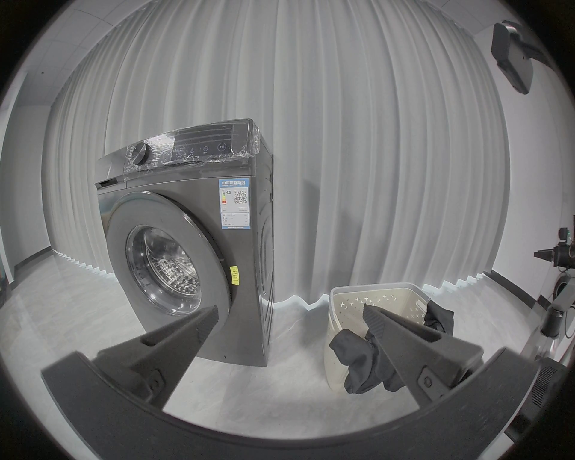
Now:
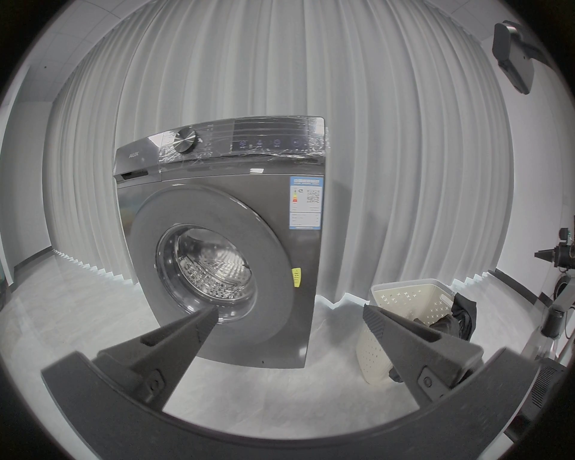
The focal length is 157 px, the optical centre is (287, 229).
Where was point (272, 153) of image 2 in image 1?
[201, 159]
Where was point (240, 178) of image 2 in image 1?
[179, 184]
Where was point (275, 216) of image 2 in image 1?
[209, 217]
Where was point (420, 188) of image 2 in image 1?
[398, 186]
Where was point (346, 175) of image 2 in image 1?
[315, 173]
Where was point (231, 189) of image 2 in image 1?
[174, 193]
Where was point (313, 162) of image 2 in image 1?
[239, 164]
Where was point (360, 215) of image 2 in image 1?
[333, 214]
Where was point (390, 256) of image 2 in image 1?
[368, 257]
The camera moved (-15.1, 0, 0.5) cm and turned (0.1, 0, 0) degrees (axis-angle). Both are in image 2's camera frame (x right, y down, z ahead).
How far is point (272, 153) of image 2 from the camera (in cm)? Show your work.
Same point in image 1: (201, 159)
Lens distortion: too large to triangulate
Estimated depth ≈ 27.9 cm
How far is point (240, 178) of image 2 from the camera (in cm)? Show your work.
Same point in image 1: (179, 184)
Lens distortion: too large to triangulate
Estimated depth ≈ 30.1 cm
